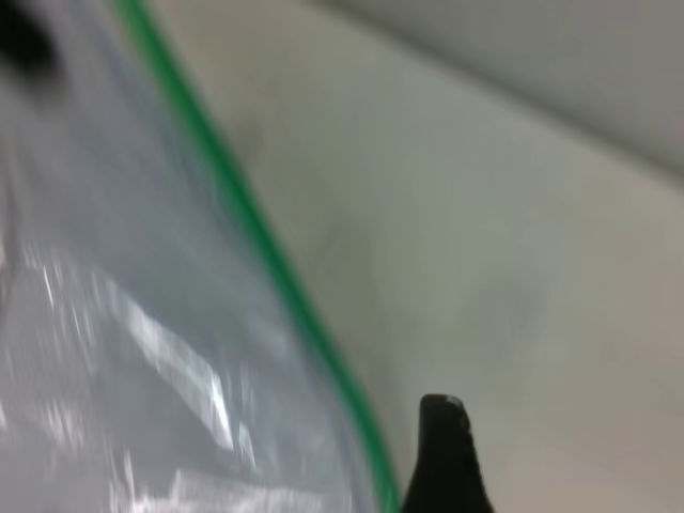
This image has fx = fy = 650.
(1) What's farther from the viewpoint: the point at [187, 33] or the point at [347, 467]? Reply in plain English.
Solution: Of the pair the point at [187, 33] and the point at [347, 467], the one farther out is the point at [187, 33].
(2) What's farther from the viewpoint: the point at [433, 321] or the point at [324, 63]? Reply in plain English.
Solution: Of the pair the point at [433, 321] and the point at [324, 63], the one farther out is the point at [324, 63].
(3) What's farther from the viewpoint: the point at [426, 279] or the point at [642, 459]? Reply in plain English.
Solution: Of the pair the point at [426, 279] and the point at [642, 459], the one farther out is the point at [426, 279].
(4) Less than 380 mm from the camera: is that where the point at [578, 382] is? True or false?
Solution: True.
